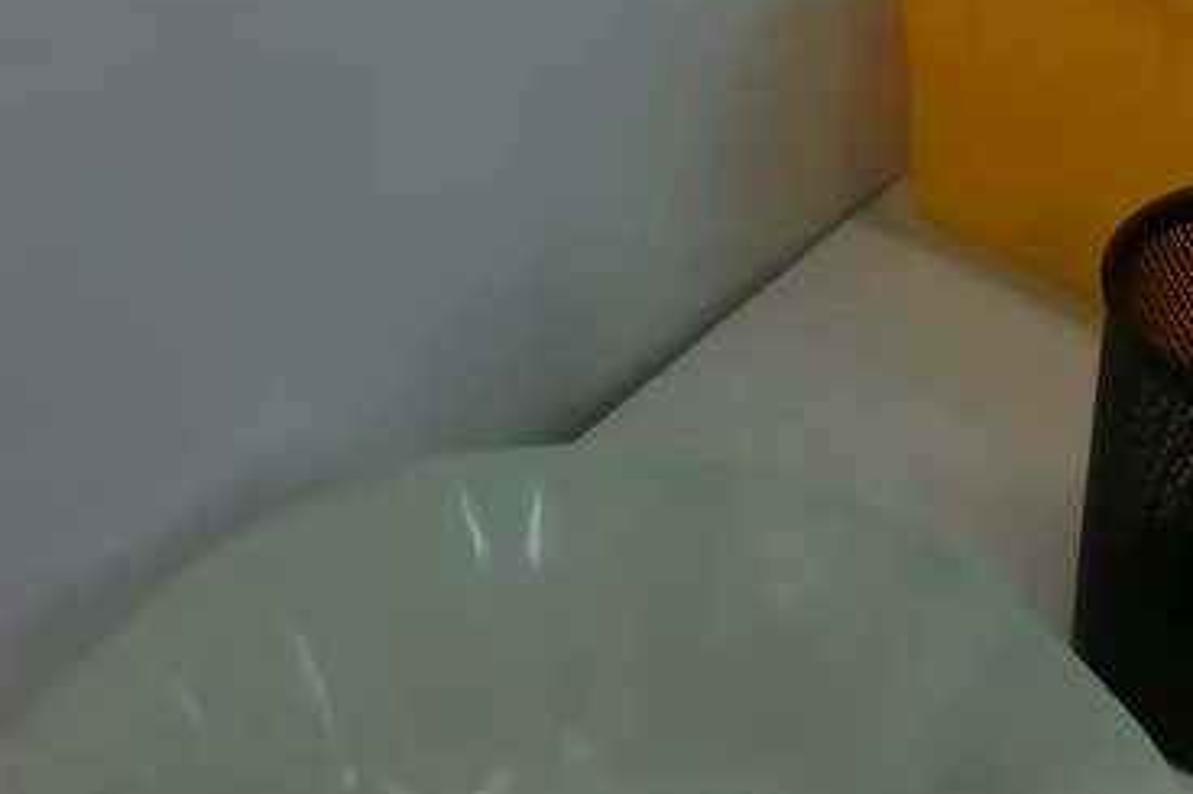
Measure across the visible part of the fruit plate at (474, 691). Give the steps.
Actual span ≈ 20.4 cm
Edges: (27, 722), (1129, 722)
Span in the image = 1129 − 27 = 1102 px
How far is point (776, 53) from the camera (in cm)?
53.7
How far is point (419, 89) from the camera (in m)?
0.425
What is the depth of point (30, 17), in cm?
34.0
